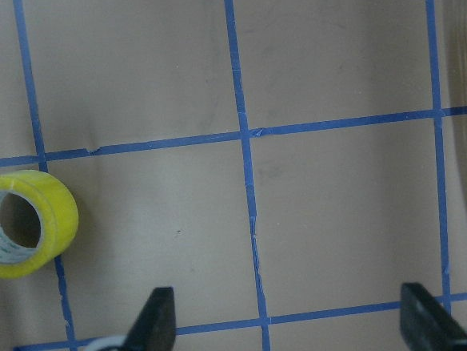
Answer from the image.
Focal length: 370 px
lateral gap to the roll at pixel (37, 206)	Left by 24.7cm
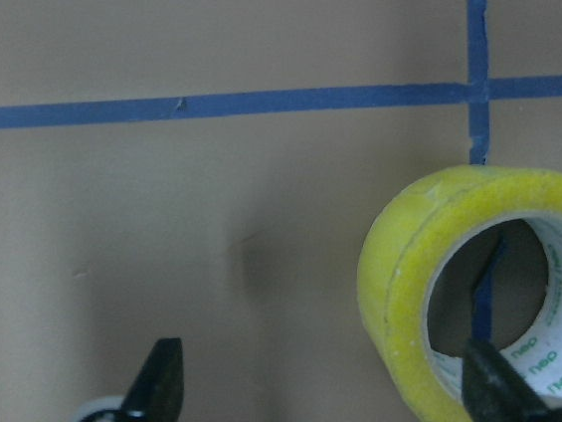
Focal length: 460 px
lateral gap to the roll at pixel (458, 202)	Right by 5.4cm
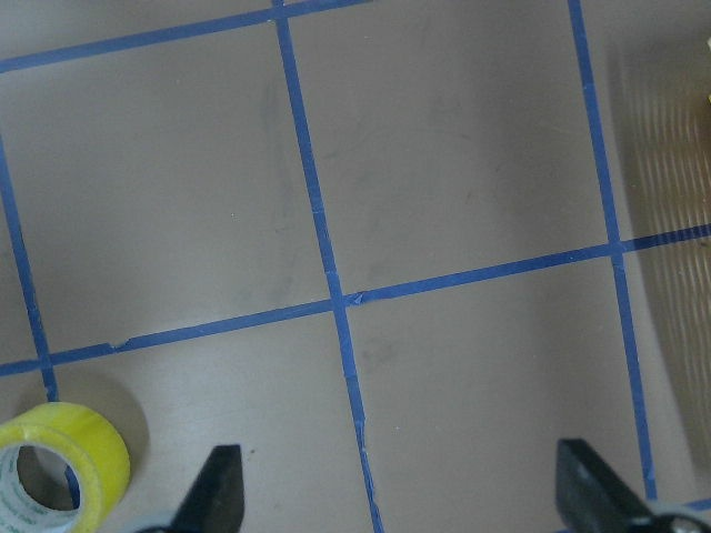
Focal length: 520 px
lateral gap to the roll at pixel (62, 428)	Left by 23.6cm
